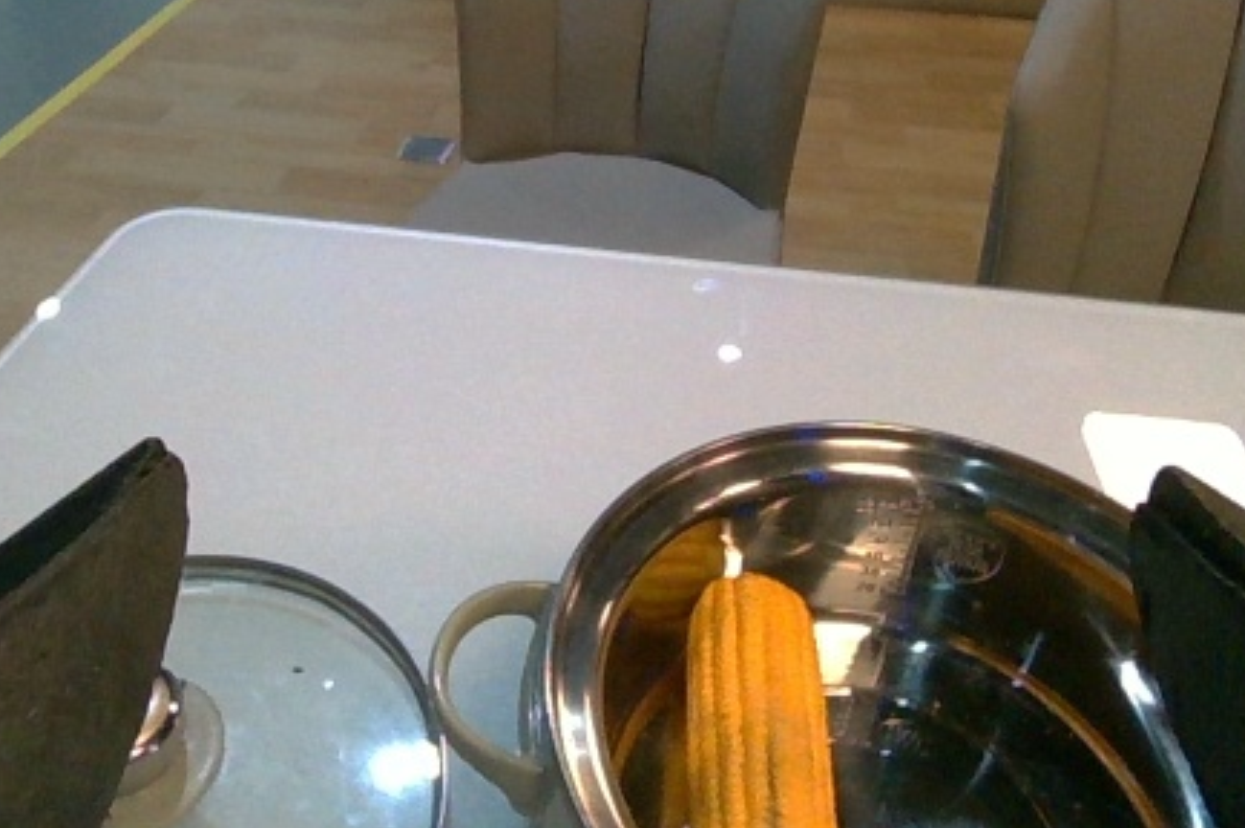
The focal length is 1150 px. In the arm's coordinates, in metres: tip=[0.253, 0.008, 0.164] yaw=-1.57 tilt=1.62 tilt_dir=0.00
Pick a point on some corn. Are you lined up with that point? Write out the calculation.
Corn: pixel (760, 757)
Where the gripper would land if it went straight down: below the image
Error right in the image ≈ 0.062 m
Error up in the image ≈ 0.157 m
Image right, in the arm's axes = (cos(yaw), sin(yaw)) = (cos(-1.57), sin(-1.57)) = (0.001, -1.000)
Image up, in the arm's axes = (-sin(yaw), cos(yaw)) = (1.000, 0.001)
Move = error right × image right + error up × image up = 0.062 × (0.001, -1.000) + 0.157 × (1.000, 0.001) = (0.157, -0.062) m
Goal = tip + move = (0.253, 0.008) + (0.157, -0.062) = (0.410, -0.054) m
Distance to move = √(0.157² + (-0.062)²) = 0.169 m
Lined up (within 0.02 m)? 0.169 ≥ 0.02, so no
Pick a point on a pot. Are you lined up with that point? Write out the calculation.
Pot: pixel (1016, 780)
Where the gripper would land if it went straight down: below the image
Error right in the image ≈ 0.170 m
Error up in the image ≈ 0.200 m
Image right, in the arm's axes = (cos(yaw), sin(yaw)) = (cos(-1.57), sin(-1.57)) = (0.001, -1.000)
Image up, in the arm's axes = (-sin(yaw), cos(yaw)) = (1.000, 0.001)
Move = error right × image right + error up × image up = 0.170 × (0.001, -1.000) + 0.200 × (1.000, 0.001) = (0.200, -0.170) m
Goal = tip + move = (0.253, 0.008) + (0.200, -0.170) = (0.453, -0.162) m
Distance to move = √(0.200² + (-0.170)²) = 0.262 m
Lined up (within 0.02 m)? 0.262 ≥ 0.02, so no
